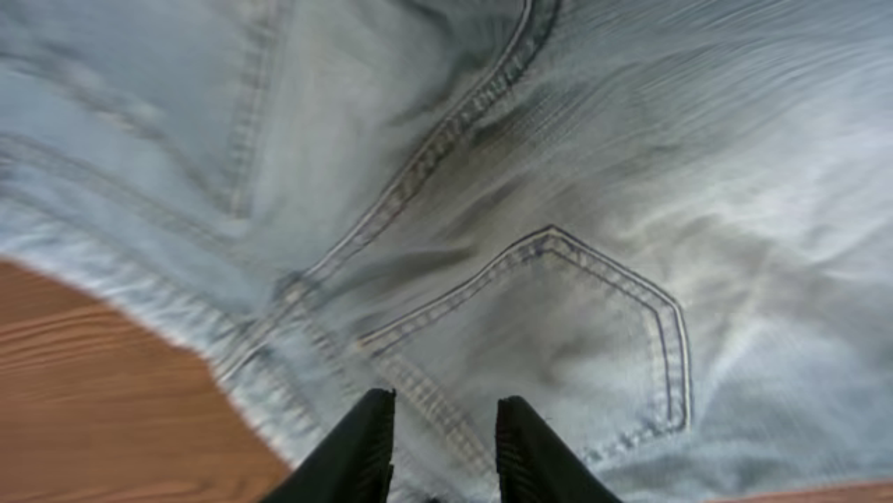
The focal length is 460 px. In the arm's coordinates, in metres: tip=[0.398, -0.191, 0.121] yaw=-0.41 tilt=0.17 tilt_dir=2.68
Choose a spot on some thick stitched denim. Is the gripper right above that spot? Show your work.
Thick stitched denim: at (456, 201)
Spot straight below the gripper: (493, 213)
Gap right in the image: about -0.016 m
Gap up in the image: about 0.004 m
Image right, in the arm's axes = (cos(yaw), sin(yaw)) = (cos(-0.41), sin(-0.41)) = (0.917, -0.399)
Image up, in the arm's axes = (-sin(yaw), cos(yaw)) = (0.399, 0.917)
Move = gap right * image right + gap up * image up = -0.016 * (0.917, -0.399) + 0.004 * (0.399, 0.917) = (-0.013, 0.010) m
Goal = tip + move = (0.398, -0.191) + (-0.013, 0.010) = (0.385, -0.181) m
Length of the move = sqrt((-0.013)^2 + 0.010^2) = 0.016 m
Lined up (within 0.02 m)? 0.016 < 0.02, so yes
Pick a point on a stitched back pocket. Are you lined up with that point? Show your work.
Stitched back pocket: at (556, 330)
Spot straight below the gripper: (493, 213)
Gap right in the image: about 0.035 m
Gap up in the image: about -0.060 m
Image right, in the arm's axes = (cos(yaw), sin(yaw)) = (cos(-0.41), sin(-0.41)) = (0.917, -0.399)
Image up, in the arm's axes = (-sin(yaw), cos(yaw)) = (0.399, 0.917)
Move = gap right * image right + gap up * image up = 0.035 * (0.917, -0.399) + (-0.060) * (0.399, 0.917) = (0.008, -0.069) m
Goal = tip + move = (0.398, -0.191) + (0.008, -0.069) = (0.406, -0.260) m
Length of the move = sqrt(0.008^2 + (-0.069)^2) = 0.069 m
Lined up (within 0.02 m)? 0.069 >= 0.02, so no
